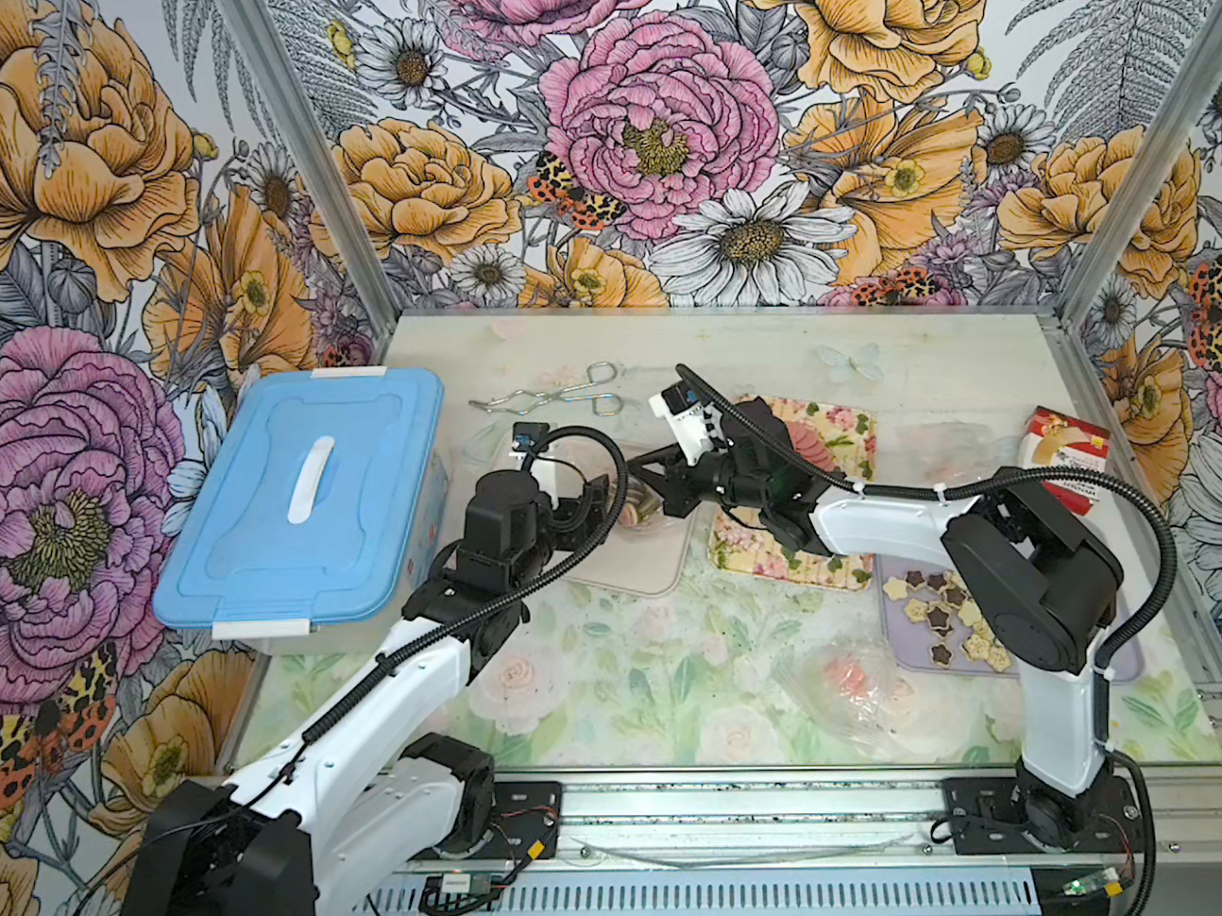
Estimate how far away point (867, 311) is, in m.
1.291
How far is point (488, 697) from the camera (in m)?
0.836
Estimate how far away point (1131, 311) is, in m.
1.120
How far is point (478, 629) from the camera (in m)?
0.591
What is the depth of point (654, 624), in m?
0.894
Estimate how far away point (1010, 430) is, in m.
1.083
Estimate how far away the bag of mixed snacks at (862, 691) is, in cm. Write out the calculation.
Opposite edges: (798, 691), (927, 691)
Actual size ≈ 15.7 cm
Size in the image = 927 - 798 = 129 px
Focal length ≈ 720 px
Depth = focal length · actual size / size in the image = 720 · 15.7 / 129 = 87.6 cm
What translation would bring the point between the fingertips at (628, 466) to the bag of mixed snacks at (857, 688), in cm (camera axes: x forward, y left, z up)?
-7.8, -26.5, -24.0
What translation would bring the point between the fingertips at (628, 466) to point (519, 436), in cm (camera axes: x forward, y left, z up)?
-15.9, 9.3, 4.9
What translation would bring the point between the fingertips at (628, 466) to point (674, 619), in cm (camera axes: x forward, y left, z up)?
1.4, -5.6, -19.4
